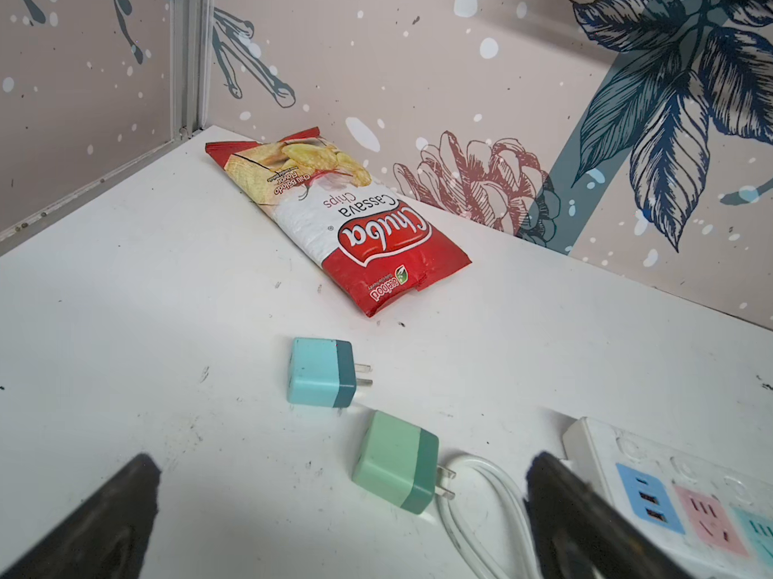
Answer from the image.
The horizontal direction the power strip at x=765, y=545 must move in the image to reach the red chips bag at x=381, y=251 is left.
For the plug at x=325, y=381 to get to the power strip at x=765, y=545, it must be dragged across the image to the right.
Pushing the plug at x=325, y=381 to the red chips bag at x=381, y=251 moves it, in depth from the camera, farther
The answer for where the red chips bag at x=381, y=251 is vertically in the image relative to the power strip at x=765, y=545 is up.
